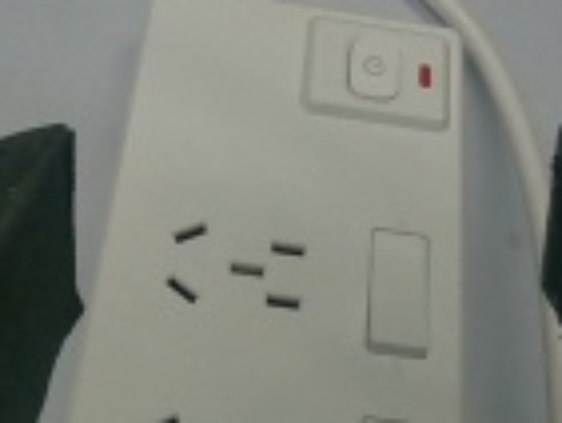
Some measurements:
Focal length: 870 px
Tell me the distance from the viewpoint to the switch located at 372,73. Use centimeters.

22.2 centimeters

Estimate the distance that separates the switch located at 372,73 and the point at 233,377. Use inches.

3.3 inches

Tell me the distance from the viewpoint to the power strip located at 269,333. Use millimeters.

196 millimeters

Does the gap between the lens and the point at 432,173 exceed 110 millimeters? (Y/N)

Y

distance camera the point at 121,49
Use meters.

0.245 meters

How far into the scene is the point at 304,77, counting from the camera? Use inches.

8.7 inches

